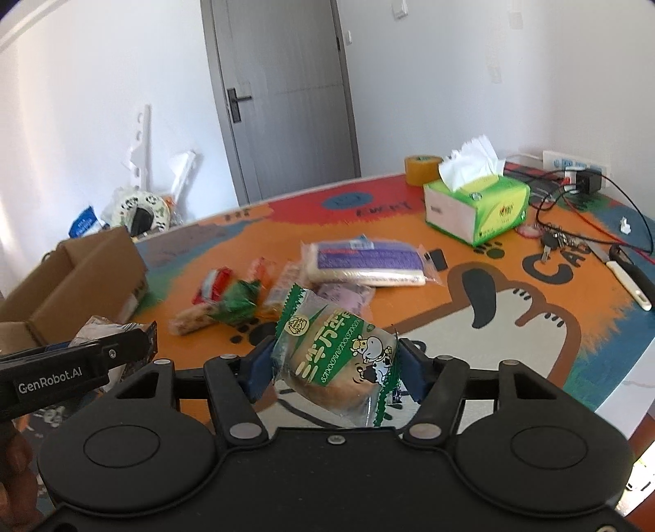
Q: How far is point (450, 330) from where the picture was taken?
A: 9.6 in
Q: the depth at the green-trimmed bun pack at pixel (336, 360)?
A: 4.7 in
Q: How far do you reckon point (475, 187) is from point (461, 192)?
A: 0.9 in
